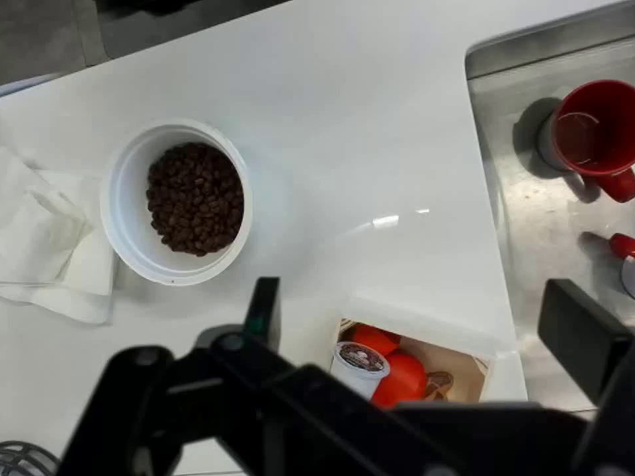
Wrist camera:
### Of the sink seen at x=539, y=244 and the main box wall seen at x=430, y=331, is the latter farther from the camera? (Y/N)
N

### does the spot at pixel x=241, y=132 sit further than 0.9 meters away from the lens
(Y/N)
N

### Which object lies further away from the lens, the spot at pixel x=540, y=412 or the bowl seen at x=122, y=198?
the bowl seen at x=122, y=198

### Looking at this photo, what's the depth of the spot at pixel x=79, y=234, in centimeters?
53.2 centimeters

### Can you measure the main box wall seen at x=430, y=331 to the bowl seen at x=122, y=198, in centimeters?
31.7 centimeters

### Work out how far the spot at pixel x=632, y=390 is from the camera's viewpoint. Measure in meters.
0.091 meters

